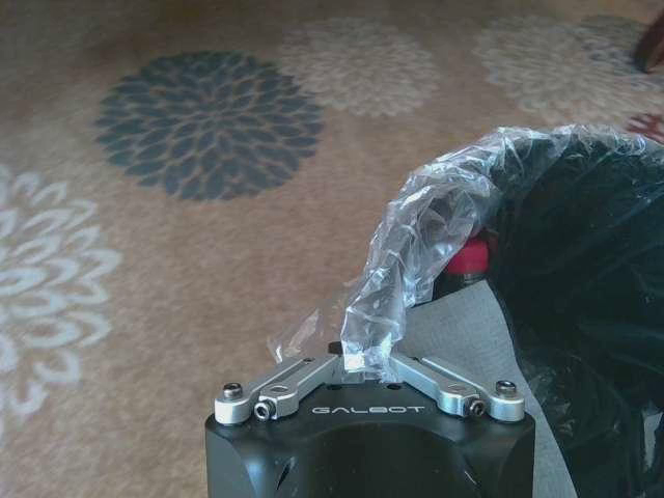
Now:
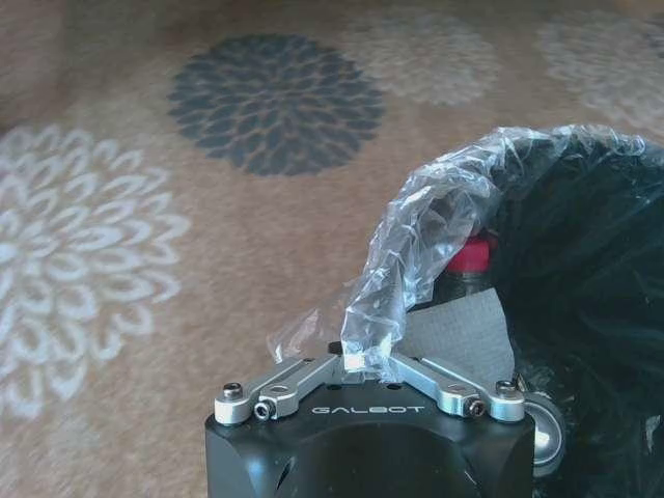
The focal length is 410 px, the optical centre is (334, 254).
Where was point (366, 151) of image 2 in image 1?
[306, 169]
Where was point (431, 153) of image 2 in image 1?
[372, 166]
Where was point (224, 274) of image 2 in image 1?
[158, 309]
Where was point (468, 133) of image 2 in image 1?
[411, 144]
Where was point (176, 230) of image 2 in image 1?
[106, 266]
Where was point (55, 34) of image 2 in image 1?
out of view
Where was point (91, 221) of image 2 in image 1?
[10, 263]
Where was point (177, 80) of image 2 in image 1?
[106, 104]
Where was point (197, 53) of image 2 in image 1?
[127, 74]
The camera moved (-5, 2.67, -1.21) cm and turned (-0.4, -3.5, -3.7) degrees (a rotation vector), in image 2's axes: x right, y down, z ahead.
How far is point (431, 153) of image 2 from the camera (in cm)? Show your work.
Match in image 1: (372, 166)
Lens distortion: small
With the camera's turn undone = (372, 166) rotated by (0.4, 3.5, 3.7) degrees = (403, 166)
Parallax in x = 403 − 431 = -28 px
Pixels from centre = 403 − 334 = 69 px
Depth = (focal length × move right − pixels from centre × move ahead) ÷ parallax = (410 × (-5) − 69 × (-1.21)) ÷ (-28) = (-2050 − (-83.49)) ÷ (-28) = -1966.51 ÷ (-28) = 70.2 cm
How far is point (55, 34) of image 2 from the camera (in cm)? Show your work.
Match in image 1: out of view, so can't triangulate
Estimated depth ≈ 73.4 cm
